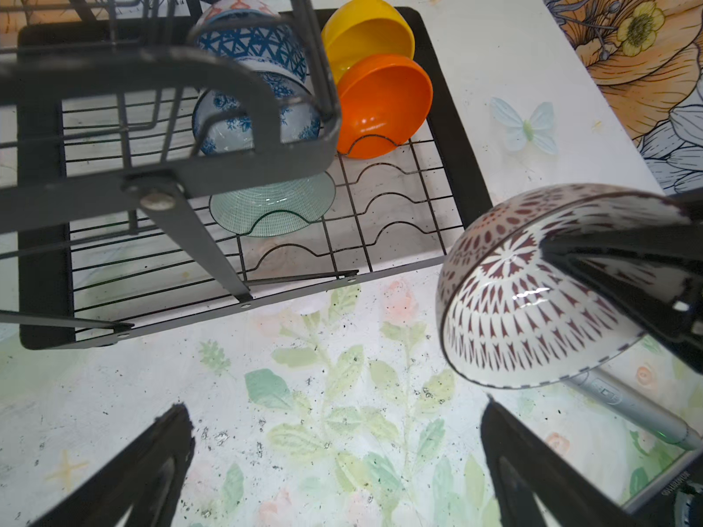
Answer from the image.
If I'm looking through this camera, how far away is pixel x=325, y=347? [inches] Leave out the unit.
12.3
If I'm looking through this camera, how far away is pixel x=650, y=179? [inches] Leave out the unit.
17.9
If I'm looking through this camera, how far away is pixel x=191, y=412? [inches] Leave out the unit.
10.8
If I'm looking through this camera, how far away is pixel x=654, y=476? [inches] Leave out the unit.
14.0
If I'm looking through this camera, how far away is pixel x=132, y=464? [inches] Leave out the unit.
2.6
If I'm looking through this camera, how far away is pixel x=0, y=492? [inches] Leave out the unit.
9.2
